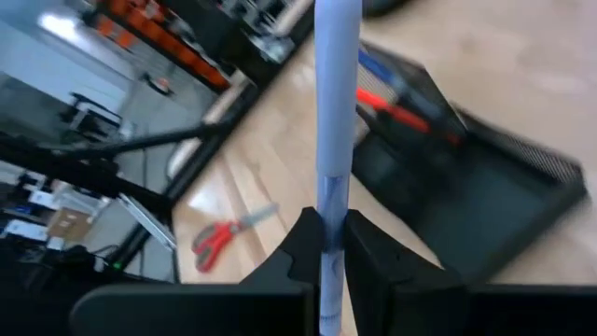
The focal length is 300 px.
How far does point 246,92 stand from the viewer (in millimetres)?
620

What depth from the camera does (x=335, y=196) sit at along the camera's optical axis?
9.6 centimetres

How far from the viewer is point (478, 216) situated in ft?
0.823

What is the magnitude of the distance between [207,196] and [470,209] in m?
0.463

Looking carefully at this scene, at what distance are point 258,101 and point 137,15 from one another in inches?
75.63

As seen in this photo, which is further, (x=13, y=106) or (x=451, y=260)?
(x=13, y=106)

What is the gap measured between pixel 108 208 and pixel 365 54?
4540mm

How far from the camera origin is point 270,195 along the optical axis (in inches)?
17.95

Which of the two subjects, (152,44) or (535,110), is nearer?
(535,110)

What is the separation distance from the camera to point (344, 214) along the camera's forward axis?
98 mm

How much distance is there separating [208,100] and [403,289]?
128.41 inches

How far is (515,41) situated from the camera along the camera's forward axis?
29.7cm

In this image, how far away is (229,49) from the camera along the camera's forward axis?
1.760 feet

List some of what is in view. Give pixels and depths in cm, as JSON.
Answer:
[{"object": "pen", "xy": [337, 93], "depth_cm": 8.4}, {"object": "orange marker", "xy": [396, 114], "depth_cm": 29.4}, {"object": "organizer", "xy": [485, 195], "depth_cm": 25.4}]

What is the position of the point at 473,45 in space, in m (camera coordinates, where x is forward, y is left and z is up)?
(0.328, -0.191, 0.137)

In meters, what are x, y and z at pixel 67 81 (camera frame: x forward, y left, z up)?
(4.484, 3.488, 1.325)

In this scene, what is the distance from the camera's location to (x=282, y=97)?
1.833ft

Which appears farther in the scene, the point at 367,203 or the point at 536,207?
the point at 367,203
